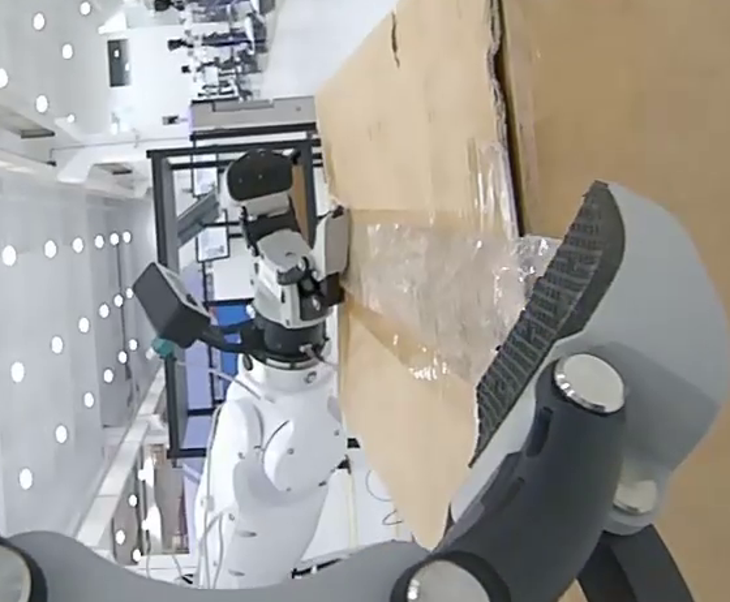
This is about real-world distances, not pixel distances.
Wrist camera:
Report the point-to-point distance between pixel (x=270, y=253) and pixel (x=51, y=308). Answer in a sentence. The real-world distance between pixel (x=270, y=253) and pixel (x=51, y=308) is approximately 6829 millimeters.
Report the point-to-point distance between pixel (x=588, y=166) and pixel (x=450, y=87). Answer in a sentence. The real-world distance between pixel (x=588, y=166) and pixel (x=450, y=87) is approximately 58 millimeters.
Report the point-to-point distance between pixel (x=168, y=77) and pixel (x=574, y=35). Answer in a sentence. The real-world distance between pixel (x=168, y=77) and pixel (x=574, y=35) is approximately 6549 millimeters.
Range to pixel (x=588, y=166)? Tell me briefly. The distance between the lens and pixel (x=588, y=166) is 176 millimeters.
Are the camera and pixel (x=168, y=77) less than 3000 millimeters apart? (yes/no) No.
